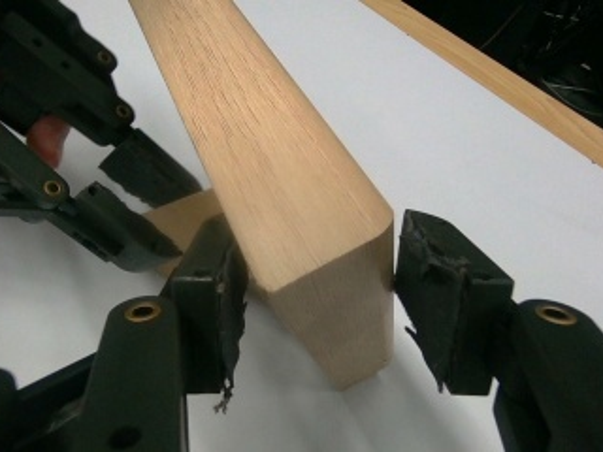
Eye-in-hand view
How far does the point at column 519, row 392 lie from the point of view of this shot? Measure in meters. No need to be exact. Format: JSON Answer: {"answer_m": 0.07}
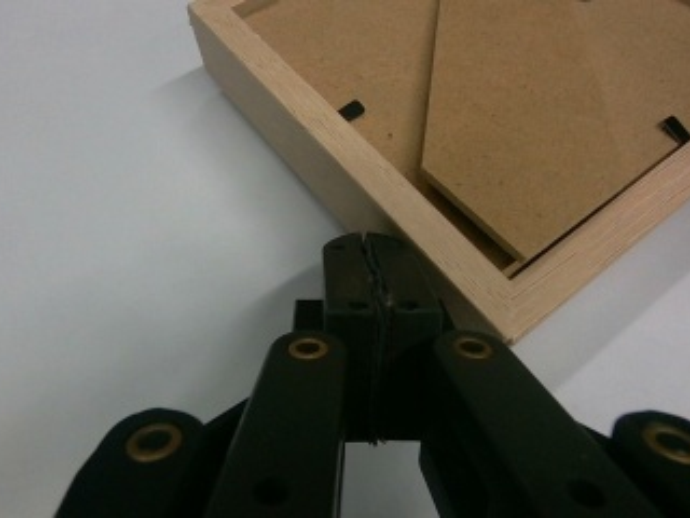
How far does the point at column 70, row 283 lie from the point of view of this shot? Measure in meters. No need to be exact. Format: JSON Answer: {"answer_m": 0.12}
